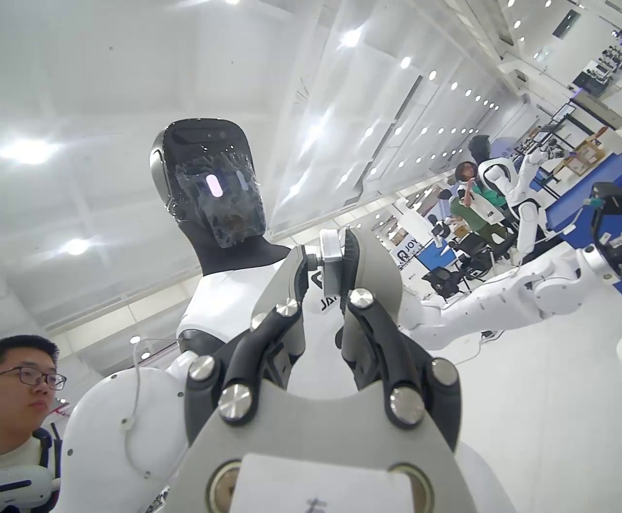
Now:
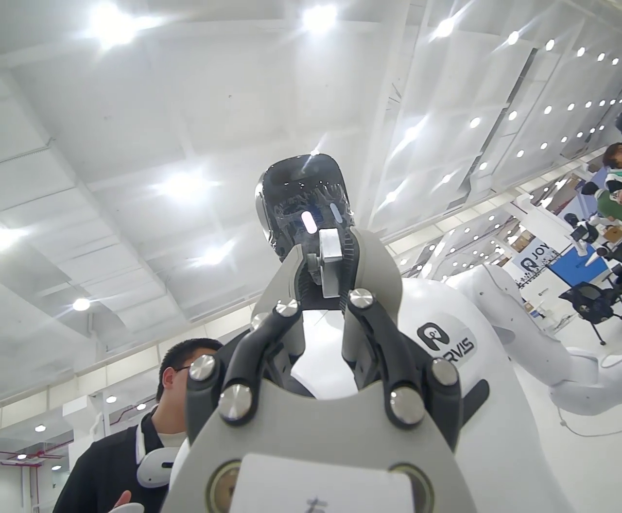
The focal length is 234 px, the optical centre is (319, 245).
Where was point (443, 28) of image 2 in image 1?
[350, 37]
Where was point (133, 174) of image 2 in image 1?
out of view
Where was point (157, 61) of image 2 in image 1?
out of view
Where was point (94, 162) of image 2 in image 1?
out of view
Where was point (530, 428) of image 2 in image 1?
hidden
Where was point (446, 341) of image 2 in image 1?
hidden
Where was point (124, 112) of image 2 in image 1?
out of view
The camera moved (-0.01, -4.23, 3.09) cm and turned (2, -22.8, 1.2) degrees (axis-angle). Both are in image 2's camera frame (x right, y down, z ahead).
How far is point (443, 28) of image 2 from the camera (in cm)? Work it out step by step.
Same point in image 1: (350, 37)
Lens distortion: too large to triangulate
Estimated depth ≈ 322.1 cm
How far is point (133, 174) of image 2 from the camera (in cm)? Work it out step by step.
Same point in image 1: out of view, so can't triangulate
Estimated depth ≈ 291.0 cm
